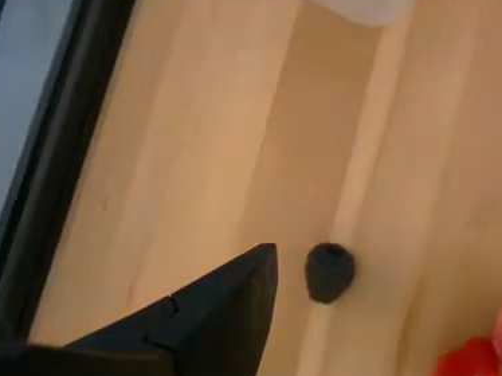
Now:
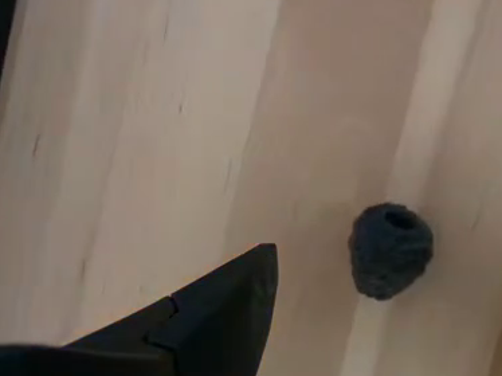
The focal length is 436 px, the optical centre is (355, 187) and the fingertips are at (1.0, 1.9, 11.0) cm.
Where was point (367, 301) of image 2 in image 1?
[316, 305]
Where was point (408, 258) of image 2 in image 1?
[342, 277]
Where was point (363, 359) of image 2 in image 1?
[315, 346]
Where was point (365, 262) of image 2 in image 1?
[315, 279]
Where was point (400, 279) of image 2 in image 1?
[337, 291]
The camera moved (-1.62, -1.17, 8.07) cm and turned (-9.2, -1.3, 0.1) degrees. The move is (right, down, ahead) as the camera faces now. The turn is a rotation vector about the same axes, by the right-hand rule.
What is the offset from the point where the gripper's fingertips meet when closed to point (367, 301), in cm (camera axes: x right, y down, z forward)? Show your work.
Same point in image 1: (316, 305)
Lens distortion: small
With the camera's turn undone = (316, 305) rotated by (9.2, 1.3, -0.1) degrees = (327, 232)
Parallax in y = 232 − 301 = -69 px
Pixels from centre = 232 − 187 = 45 px
Depth = (focal length × move down − pixels from centre × move ahead) / parallax = (436 × (-1.17) − 45 × 8.07) / (-69) = (-510.12 − 363.15) / (-69) = -873.27 / (-69) = 12.7 cm
Right of the camera = (x − centre x) × depth / focal length = (367 − 355) × 12.7 / 436 = 0.3 cm
Down from the camera = (y − centre y) × depth / focal length = (301 − 187) × 12.7 / 436 = 3.3 cm
Offset = (right, down, depth) − fingertips = (0.3, 3.3, 12.7) − (1.0, 1.9, 11.0) = (-0.7, 1.4, 1.7) cm
Between the fingers? no
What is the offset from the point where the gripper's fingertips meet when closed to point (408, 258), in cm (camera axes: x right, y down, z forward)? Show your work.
Same point in image 1: (342, 277)
Lens distortion: small
With the camera's turn undone = (342, 277) rotated by (9.2, 1.3, -0.1) degrees = (352, 206)
Parallax in x = 352 − 408 = -56 px
Pixels from centre = 352 − 355 = -3 px
Depth = (focal length × move right − pixels from centre × move ahead) / parallax = (436 × (-1.62) − (-3) × 8.07) / (-56) = (-706.32 − (-24.21)) / (-56) = -682.11 / (-56) = 12.2 cm
Right of the camera = (x − centre x) × depth / focal length = (408 − 355) × 12.2 / 436 = 1.5 cm
Down from the camera = (y − centre y) × depth / focal length = (258 − 187) × 12.2 / 436 = 2.0 cm
Offset = (right, down, depth) − fingertips = (1.5, 2.0, 12.2) − (1.0, 1.9, 11.0) = (0.5, 0.1, 1.2) cm
Between the fingers? maybe
